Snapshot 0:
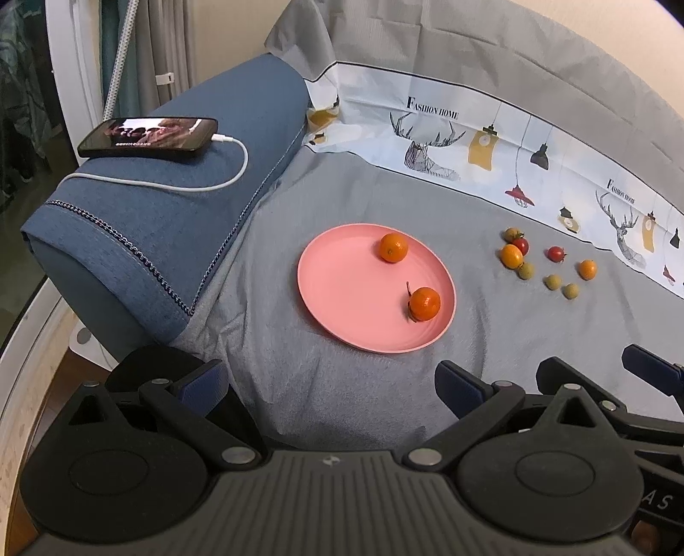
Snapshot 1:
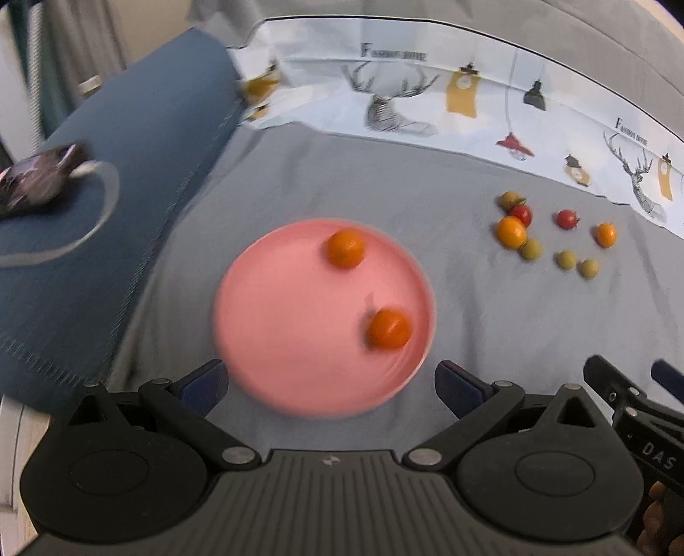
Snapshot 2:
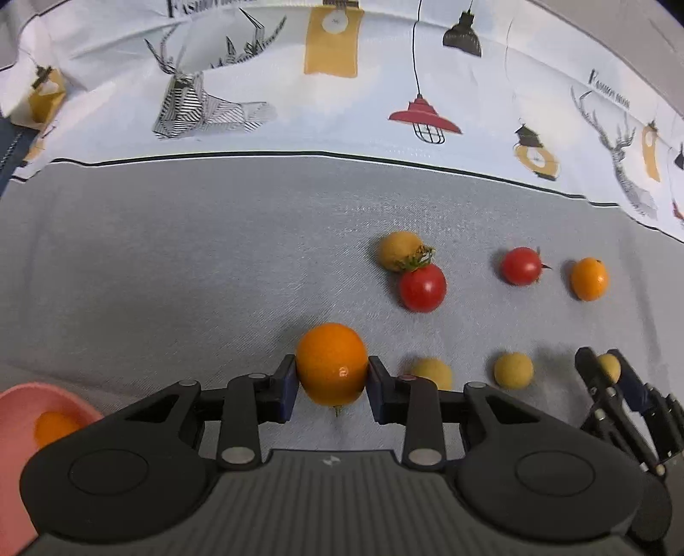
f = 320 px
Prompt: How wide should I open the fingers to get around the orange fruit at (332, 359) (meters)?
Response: 0.031 metres

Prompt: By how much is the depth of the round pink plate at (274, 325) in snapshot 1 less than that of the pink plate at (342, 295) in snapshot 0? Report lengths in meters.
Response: 0.090 metres

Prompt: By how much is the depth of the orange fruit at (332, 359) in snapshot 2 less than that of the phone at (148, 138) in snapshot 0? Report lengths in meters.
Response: 0.138 metres

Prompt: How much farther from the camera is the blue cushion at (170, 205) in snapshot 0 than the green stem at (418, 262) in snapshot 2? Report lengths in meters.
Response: 0.066 metres

